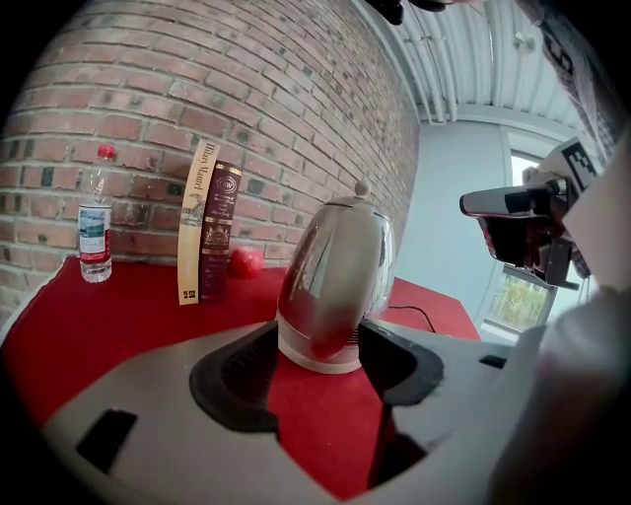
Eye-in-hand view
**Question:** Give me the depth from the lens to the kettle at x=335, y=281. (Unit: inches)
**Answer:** ~4.1 in.

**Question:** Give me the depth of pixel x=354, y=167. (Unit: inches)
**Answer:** ~25.0 in.

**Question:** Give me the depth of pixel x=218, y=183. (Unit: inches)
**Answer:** ~7.0 in.

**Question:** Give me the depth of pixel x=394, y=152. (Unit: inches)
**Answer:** ~36.4 in.

